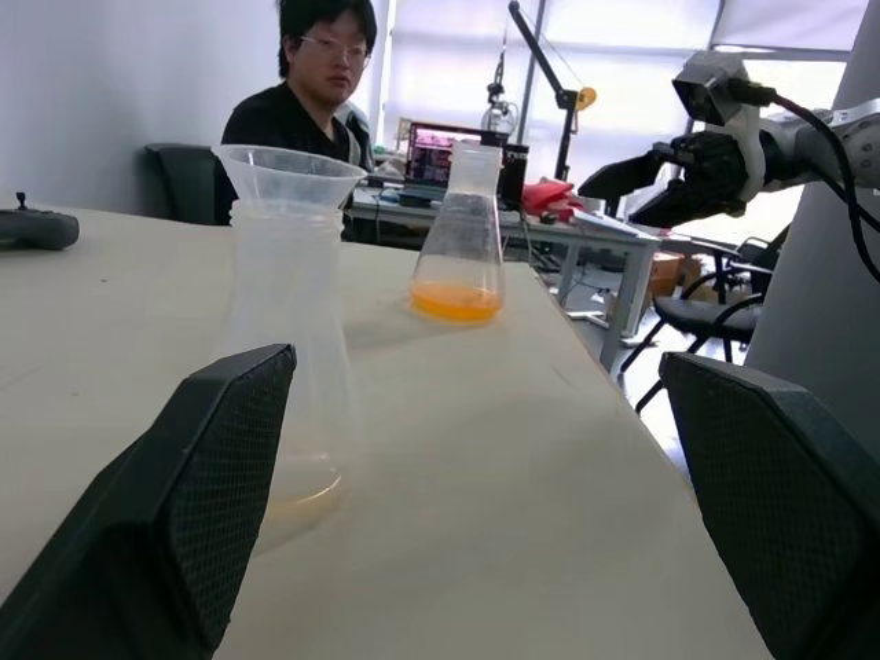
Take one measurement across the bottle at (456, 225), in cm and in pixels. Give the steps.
True size ~ 16.7 cm
Edge pixels: (456, 143), (456, 321)
Size in pixels = 321 - 143 = 178 px
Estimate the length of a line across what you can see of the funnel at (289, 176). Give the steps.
True size ~ 4.5 cm
Edge pixels: (225, 171), (357, 182)
Size in pixels = sqrt((357 - 225)**2 + (182 - 171)**2) = 132 px
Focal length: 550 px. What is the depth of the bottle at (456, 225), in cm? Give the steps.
Depth = focal length * true size / size in pixels = 550 * 16.7 / 178 = 51.6 cm
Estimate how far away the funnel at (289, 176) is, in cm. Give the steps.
Depth = focal length * true size / size in pixels = 550 * 4.5 / 132 = 18.8 cm
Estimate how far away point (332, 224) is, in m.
0.196
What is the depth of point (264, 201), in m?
0.181
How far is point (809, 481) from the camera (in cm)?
6.4
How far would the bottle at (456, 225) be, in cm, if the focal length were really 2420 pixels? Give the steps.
Depth = focal length * true size / size in pixels = 2420 * 16.7 / 178 = 227.0 cm
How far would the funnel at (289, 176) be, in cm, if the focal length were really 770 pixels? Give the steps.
Depth = focal length * true size / size in pixels = 770 * 4.5 / 132 = 26.2 cm
